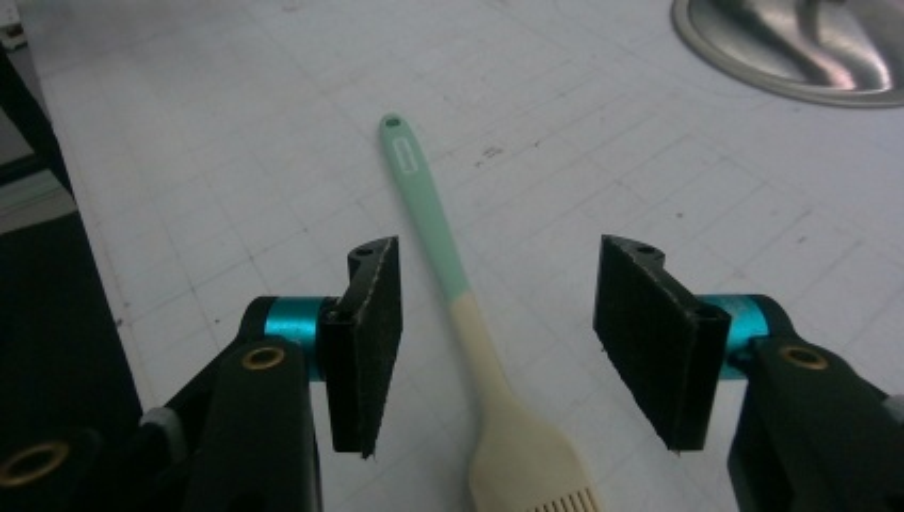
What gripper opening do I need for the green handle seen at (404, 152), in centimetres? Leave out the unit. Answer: 1.4
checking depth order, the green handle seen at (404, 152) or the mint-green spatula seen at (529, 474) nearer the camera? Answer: mint-green spatula
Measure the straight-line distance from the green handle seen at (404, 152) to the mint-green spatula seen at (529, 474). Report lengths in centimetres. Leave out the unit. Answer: 14.4
